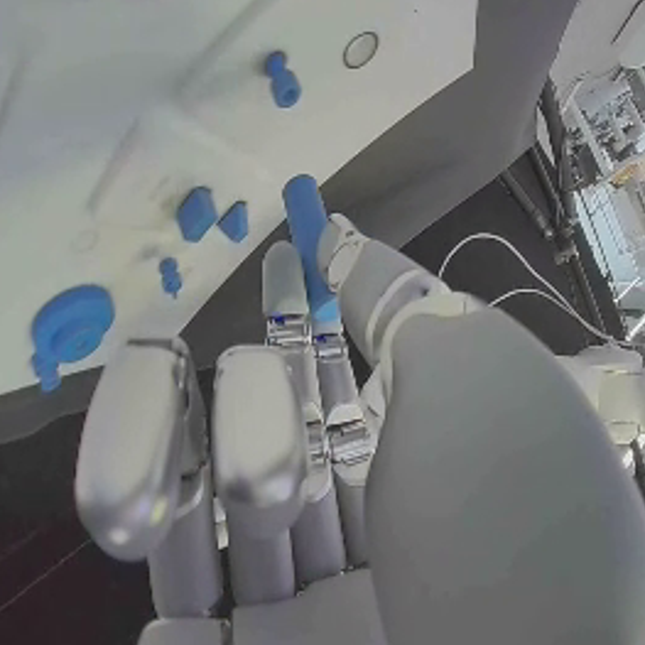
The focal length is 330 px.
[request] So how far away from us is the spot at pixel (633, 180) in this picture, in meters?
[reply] Around 1.96 meters.
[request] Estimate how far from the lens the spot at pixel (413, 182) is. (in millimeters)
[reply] Around 404 millimeters.
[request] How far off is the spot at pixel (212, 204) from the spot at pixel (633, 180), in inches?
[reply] Around 134 inches.
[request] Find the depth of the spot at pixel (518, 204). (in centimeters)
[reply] Around 62 centimeters.
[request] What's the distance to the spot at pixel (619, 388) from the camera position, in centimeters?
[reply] Around 30 centimeters.
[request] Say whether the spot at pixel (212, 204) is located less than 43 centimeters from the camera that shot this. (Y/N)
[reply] Y.
